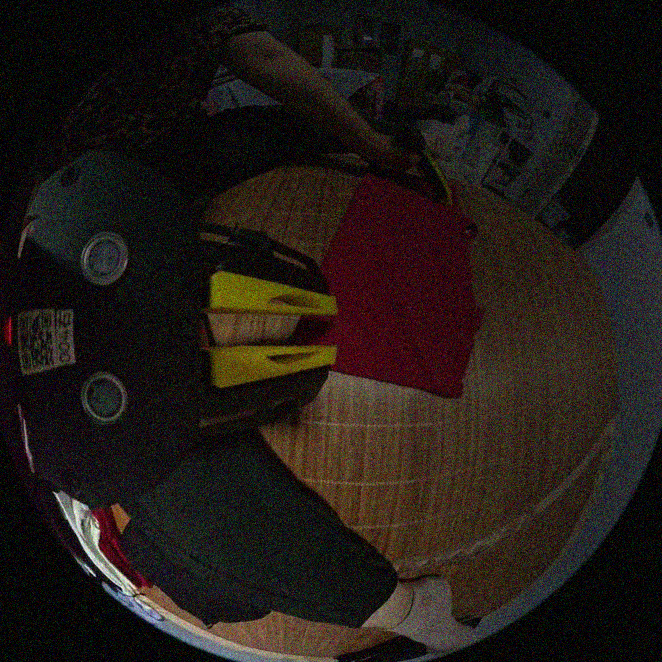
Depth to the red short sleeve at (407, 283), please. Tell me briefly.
216 mm.
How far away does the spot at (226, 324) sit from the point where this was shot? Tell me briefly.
Approximately 207 mm.
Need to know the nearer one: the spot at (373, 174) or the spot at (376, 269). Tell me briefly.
Should be the spot at (376, 269).
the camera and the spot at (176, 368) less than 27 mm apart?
no
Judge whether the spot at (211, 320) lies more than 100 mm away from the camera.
yes
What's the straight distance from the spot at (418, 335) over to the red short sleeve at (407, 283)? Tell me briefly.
~66 mm
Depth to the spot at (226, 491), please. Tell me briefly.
Approximately 149 mm.
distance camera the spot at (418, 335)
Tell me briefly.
It's 196 mm away.
